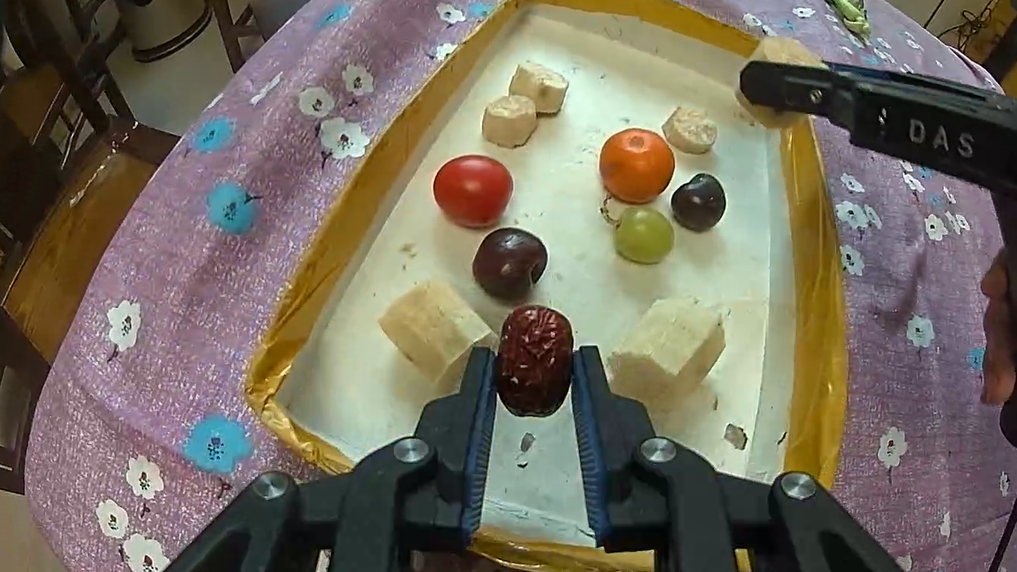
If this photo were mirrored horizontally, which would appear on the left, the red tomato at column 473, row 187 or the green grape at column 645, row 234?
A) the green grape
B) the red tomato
A) the green grape

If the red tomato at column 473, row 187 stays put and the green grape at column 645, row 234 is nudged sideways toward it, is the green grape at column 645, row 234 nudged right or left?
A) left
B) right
A) left

